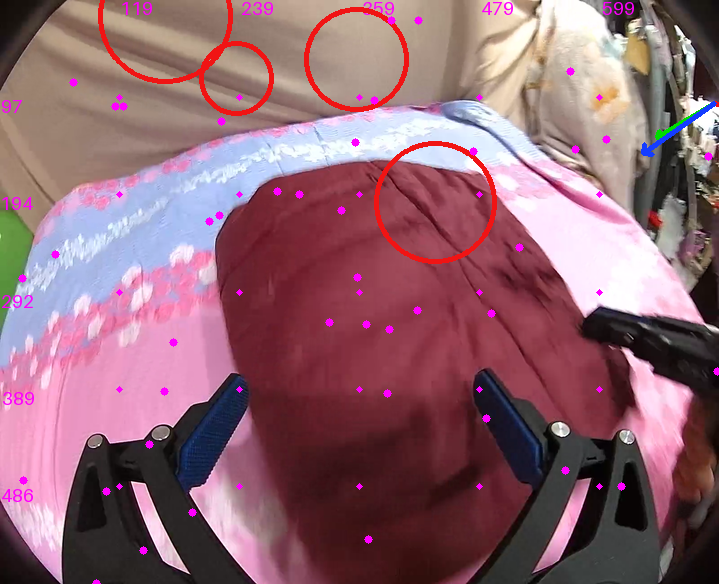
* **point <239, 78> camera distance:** 35.0 centimetres.
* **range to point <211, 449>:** 7.3 centimetres.
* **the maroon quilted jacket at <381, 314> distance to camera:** 14.9 centimetres.
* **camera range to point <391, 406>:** 12.4 centimetres.
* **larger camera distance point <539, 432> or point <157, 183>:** Point <157, 183>.
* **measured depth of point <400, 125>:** 48.9 centimetres.
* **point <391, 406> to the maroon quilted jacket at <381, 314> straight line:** 4.9 centimetres.
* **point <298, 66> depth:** 37.6 centimetres.
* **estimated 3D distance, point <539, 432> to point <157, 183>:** 60.6 centimetres.
